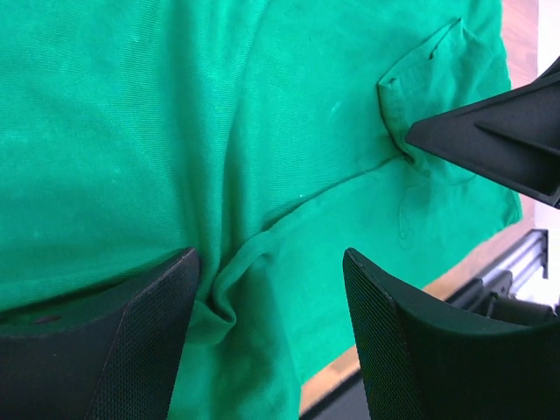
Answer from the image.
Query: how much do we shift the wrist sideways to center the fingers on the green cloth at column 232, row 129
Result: Left 0.017 meters
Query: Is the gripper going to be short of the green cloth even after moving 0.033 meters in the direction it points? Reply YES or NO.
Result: YES
